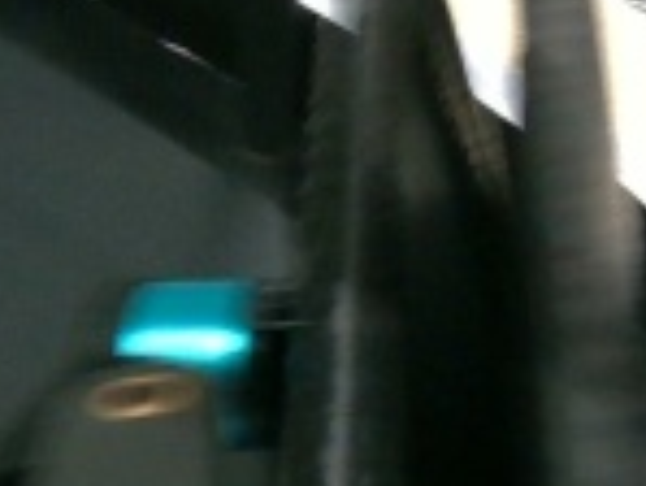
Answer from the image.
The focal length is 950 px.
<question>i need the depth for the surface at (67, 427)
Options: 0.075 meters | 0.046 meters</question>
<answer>0.075 meters</answer>
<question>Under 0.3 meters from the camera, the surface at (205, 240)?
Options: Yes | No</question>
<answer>Yes</answer>
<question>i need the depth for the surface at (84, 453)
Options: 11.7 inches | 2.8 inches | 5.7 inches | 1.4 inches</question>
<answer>2.8 inches</answer>
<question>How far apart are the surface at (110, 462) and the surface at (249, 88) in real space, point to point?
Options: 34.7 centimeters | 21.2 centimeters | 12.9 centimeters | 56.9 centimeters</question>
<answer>12.9 centimeters</answer>
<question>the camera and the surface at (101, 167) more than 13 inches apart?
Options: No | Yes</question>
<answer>No</answer>
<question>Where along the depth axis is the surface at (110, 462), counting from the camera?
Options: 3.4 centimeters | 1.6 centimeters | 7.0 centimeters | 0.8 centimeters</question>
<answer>7.0 centimeters</answer>
